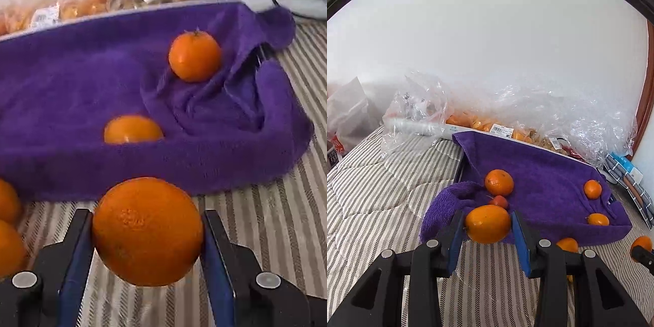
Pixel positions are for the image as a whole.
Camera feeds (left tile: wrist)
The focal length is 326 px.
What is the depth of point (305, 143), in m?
0.184
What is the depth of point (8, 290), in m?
0.070
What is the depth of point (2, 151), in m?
0.195
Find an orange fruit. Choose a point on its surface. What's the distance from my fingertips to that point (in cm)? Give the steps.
Where the fingertips would meet: at (149, 224), depth ≈ 12.9 cm
Orange fruit: at (148, 231), depth ≈ 10.0 cm
Ahead = object depth − fingertip depth = 10.0 − 12.9 = -2.9 cm
Right of the fingertips ≈ -0.1 cm
Down from the fingertips ≈ -0.6 cm
Total distance = √(ahead² + right² + down²) = √((-2.9)² + (-0.1)² + (-0.6)²) = 3.0 cm
